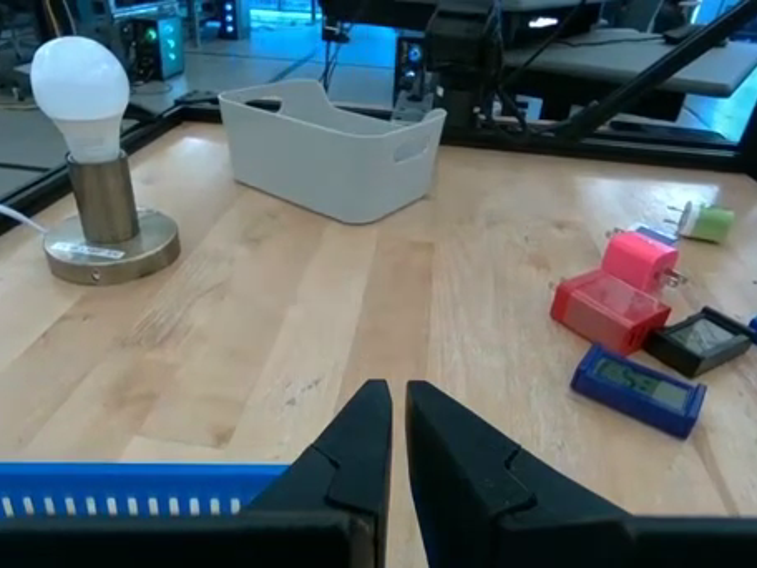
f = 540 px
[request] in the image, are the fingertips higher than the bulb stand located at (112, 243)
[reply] No
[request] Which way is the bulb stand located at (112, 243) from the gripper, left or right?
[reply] left
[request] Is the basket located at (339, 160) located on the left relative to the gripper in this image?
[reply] Yes
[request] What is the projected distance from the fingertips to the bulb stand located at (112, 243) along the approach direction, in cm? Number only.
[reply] 29.4
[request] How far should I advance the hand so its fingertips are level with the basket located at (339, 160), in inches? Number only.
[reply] 14.8
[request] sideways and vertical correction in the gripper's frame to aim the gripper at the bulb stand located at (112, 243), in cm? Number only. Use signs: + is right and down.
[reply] (-18.6, 3.8)
